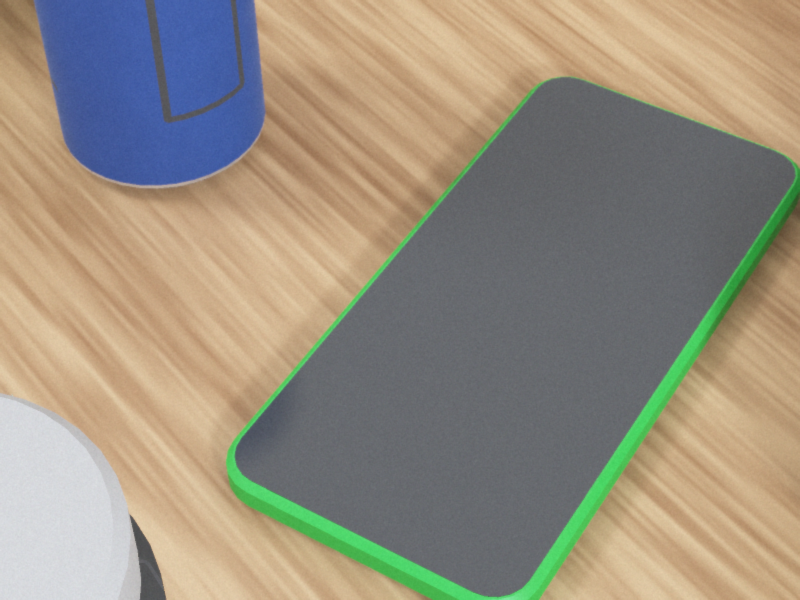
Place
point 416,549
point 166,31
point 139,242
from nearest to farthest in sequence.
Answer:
1. point 416,549
2. point 166,31
3. point 139,242

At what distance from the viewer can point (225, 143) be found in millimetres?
440

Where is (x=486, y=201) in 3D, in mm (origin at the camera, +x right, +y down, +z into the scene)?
(21, -24, 430)

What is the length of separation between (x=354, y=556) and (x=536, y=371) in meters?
0.061

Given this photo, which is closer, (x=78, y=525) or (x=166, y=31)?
(x=78, y=525)

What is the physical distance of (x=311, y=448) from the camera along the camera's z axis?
379mm

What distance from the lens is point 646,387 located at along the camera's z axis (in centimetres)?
38.9

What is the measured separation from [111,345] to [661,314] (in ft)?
0.421

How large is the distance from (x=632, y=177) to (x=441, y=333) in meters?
0.070

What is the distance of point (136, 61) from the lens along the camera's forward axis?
1.348ft

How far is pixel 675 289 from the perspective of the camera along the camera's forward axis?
1.341 ft

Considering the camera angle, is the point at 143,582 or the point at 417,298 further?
the point at 417,298

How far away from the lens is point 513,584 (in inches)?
13.95

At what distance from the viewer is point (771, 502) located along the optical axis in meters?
0.377

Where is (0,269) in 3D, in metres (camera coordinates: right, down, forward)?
(-0.098, -0.007, 0.429)

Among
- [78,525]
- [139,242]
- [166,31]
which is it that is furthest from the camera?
[139,242]

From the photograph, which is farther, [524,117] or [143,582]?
[524,117]

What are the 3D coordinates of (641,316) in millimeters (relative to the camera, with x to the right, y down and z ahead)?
(56, 4, 403)

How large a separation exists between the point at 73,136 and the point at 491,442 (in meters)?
0.139

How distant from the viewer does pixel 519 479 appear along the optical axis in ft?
1.221

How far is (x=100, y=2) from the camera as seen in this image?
0.399m

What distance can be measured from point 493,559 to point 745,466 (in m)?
0.064

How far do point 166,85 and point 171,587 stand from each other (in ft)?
0.403
